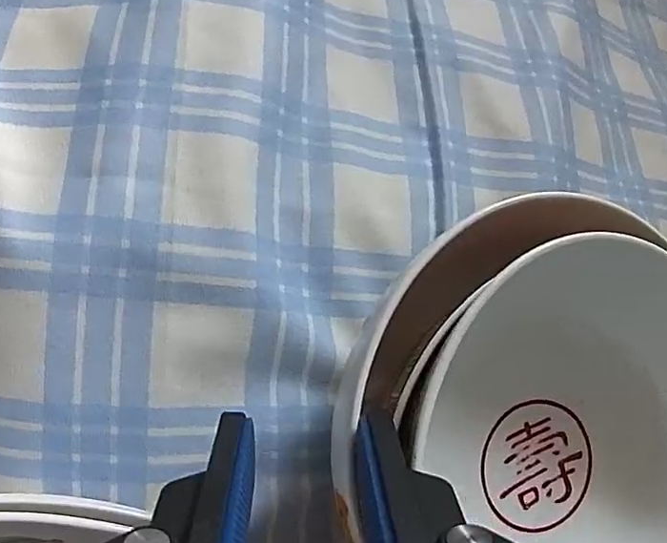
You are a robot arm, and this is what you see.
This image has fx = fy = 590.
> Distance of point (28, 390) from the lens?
137 millimetres.
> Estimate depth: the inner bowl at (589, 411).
155 millimetres.
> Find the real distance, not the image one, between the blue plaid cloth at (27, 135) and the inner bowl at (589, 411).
180 millimetres.
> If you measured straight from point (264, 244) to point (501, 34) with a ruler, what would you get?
154 millimetres.
